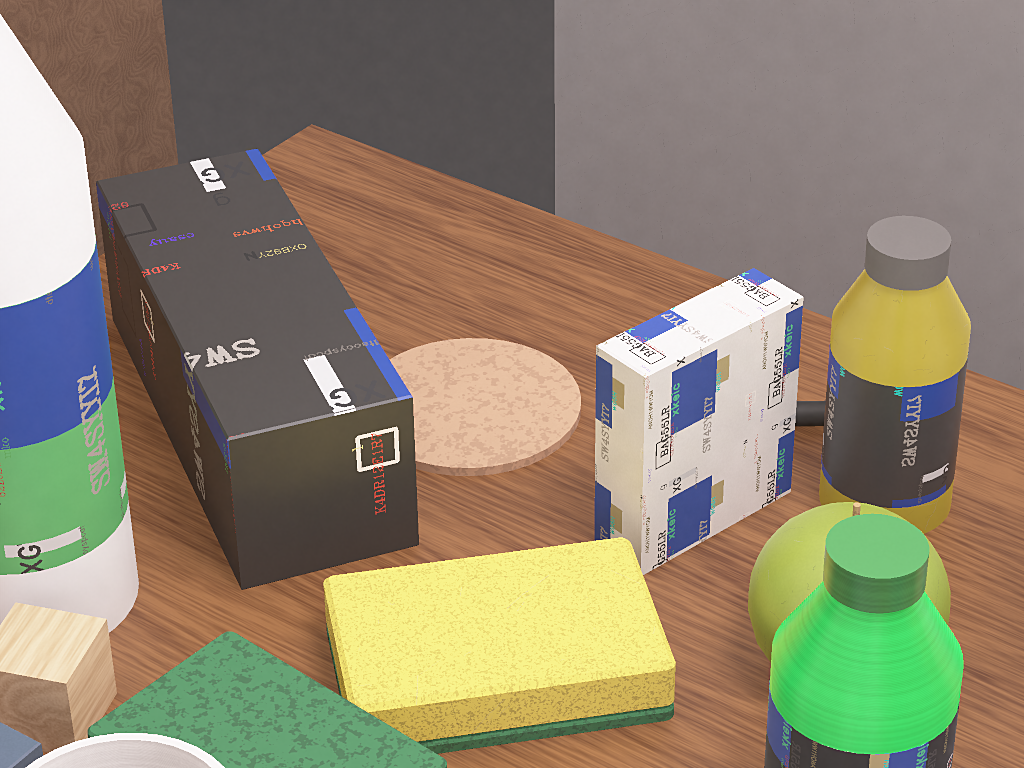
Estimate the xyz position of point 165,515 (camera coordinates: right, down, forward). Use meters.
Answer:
(-0.133, 0.051, 0.972)

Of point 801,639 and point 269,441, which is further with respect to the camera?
point 269,441

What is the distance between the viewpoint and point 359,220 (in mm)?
1148

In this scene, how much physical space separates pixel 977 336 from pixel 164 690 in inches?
24.00

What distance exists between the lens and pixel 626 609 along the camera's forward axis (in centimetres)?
88.3

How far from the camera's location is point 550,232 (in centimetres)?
113.7

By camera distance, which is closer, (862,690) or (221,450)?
(862,690)

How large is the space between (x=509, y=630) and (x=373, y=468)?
0.295ft

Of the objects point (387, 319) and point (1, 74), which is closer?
point (1, 74)

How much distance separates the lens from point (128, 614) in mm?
925

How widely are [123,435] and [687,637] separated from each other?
0.830 ft

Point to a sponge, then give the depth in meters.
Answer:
(503, 645), 0.868 meters

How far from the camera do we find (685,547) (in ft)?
3.11

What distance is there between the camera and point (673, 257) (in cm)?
142.1

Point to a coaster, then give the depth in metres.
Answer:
[486,405], 1.022 metres

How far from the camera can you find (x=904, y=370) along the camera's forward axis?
0.91 metres

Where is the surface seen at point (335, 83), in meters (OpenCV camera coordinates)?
(-0.176, -0.300, 2.522)

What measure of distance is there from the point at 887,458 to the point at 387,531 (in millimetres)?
188

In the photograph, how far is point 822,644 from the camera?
2.427 ft
